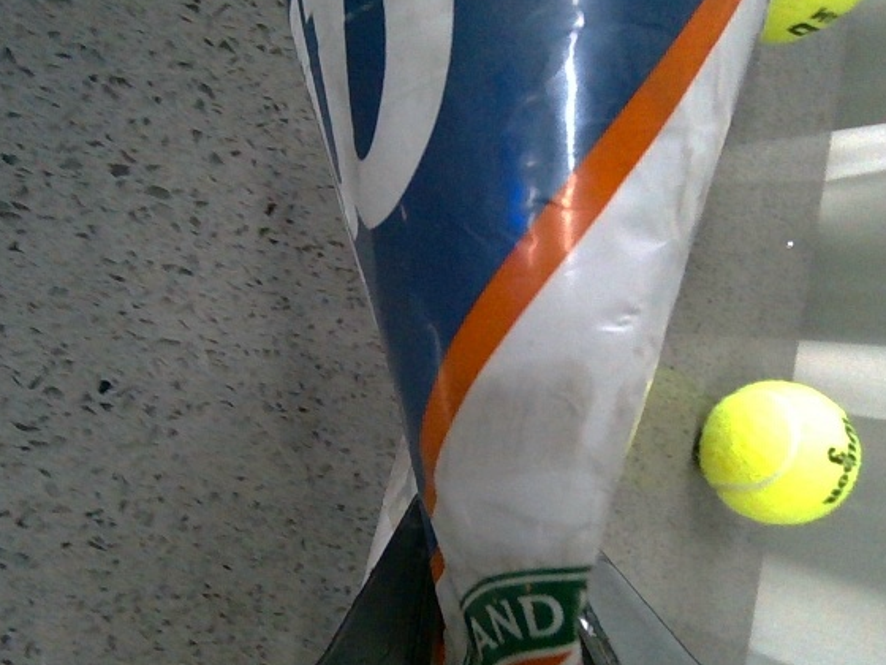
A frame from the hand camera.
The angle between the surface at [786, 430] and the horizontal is 73 deg.
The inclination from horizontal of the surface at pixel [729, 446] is 72 deg.
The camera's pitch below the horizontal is 45 deg.
